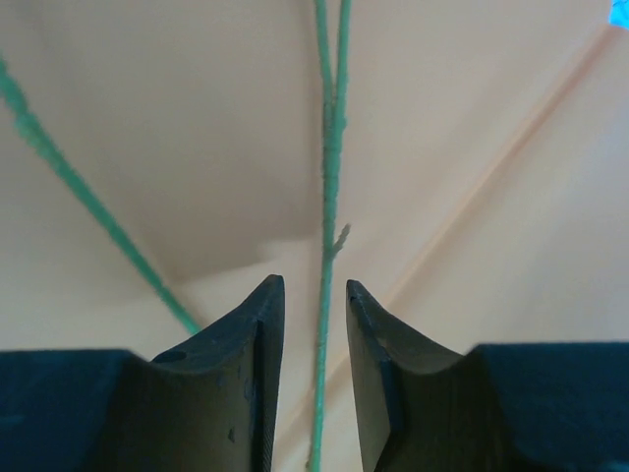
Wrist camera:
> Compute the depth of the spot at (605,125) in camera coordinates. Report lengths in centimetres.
That's 24.4 cm.
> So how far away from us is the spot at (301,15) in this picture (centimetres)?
The camera is 14.8 cm from the spot at (301,15).
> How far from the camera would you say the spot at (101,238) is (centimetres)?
The depth is 13.6 cm.
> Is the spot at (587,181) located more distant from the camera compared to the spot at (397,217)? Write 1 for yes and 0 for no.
1
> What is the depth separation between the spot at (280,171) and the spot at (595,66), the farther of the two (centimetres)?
7.0 cm more distance.
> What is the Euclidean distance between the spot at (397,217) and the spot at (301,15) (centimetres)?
My estimate is 9.8 cm.
